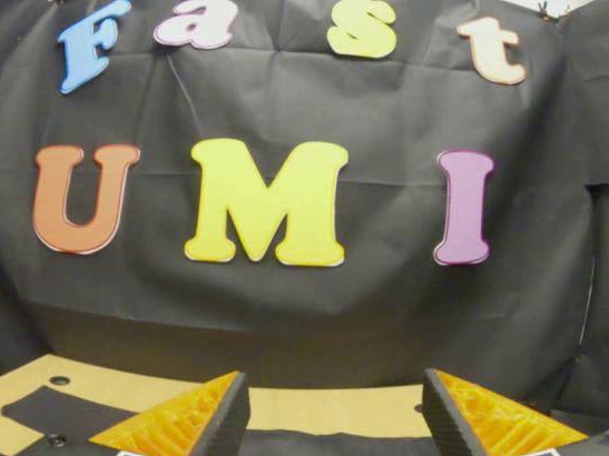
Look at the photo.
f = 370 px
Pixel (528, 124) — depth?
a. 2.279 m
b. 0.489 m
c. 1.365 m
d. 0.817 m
d
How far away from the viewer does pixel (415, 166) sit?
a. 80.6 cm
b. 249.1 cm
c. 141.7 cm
a
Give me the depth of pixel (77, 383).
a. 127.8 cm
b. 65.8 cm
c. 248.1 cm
b
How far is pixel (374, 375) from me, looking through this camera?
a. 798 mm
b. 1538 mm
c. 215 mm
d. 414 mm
a
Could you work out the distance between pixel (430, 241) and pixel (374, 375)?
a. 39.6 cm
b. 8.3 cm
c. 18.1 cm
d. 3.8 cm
a
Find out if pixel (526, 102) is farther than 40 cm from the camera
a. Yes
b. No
a
